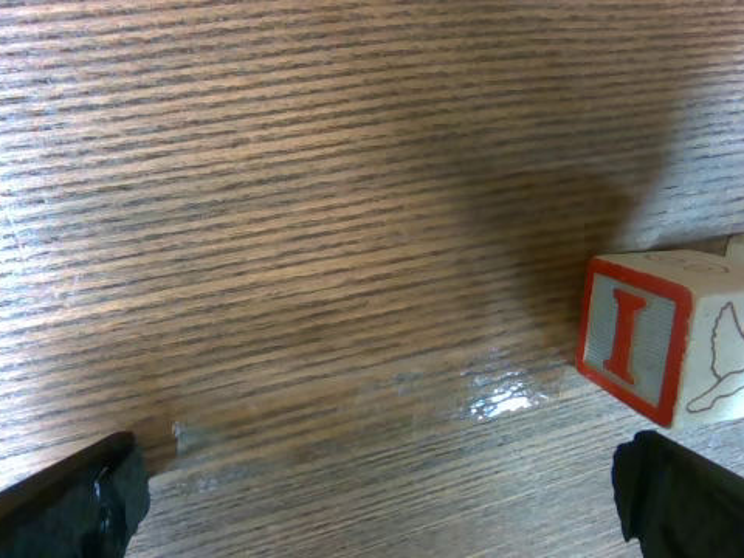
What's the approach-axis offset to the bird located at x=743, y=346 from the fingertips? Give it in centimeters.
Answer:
1.1
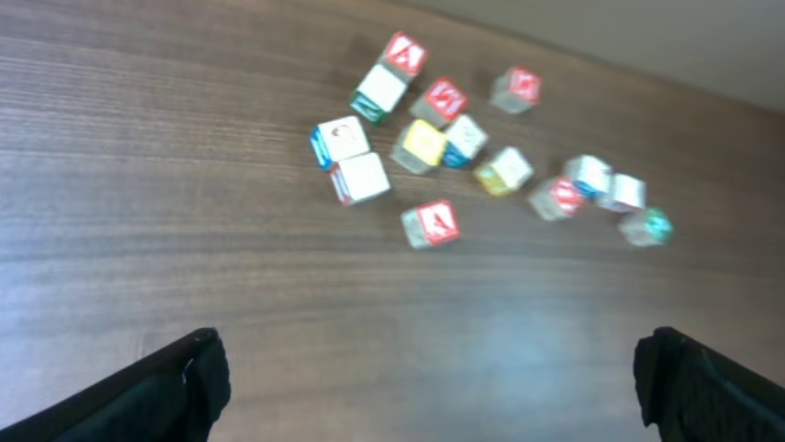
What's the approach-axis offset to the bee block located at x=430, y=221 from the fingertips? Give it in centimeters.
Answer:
23.3
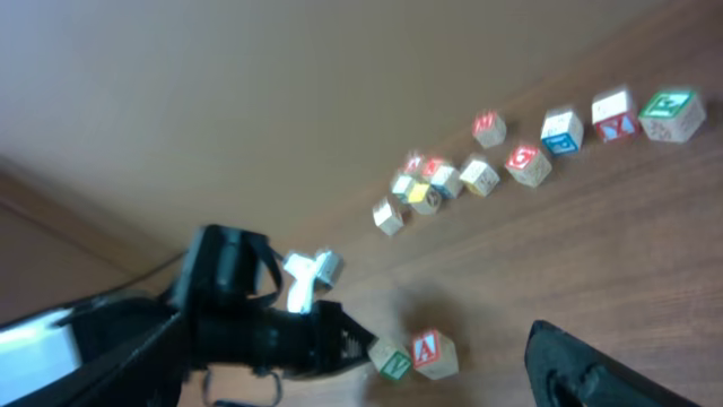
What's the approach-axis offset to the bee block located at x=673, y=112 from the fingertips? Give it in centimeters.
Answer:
23.1
